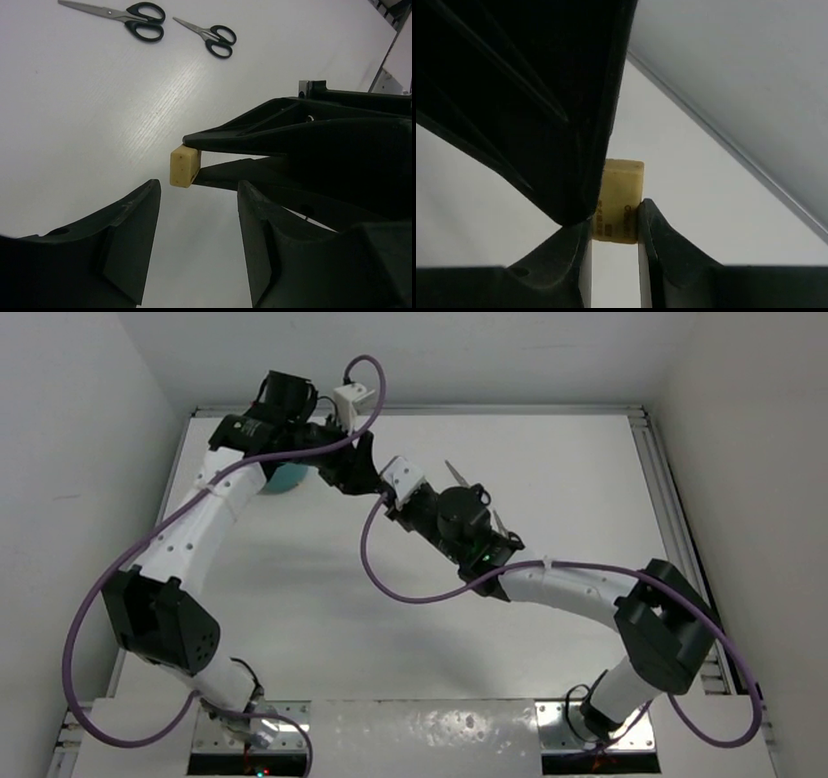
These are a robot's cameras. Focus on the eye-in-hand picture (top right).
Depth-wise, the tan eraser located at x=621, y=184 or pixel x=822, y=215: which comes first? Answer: Should be the tan eraser located at x=621, y=184.
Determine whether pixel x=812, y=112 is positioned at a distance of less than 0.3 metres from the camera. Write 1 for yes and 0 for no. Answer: 0
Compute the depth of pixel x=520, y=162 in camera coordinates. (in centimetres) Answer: The camera is 9 centimetres from pixel x=520, y=162.
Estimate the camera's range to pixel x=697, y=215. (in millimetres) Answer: I'd say 475 millimetres.
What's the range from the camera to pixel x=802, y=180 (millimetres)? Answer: 586 millimetres from the camera.
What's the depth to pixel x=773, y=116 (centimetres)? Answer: Around 58 centimetres.
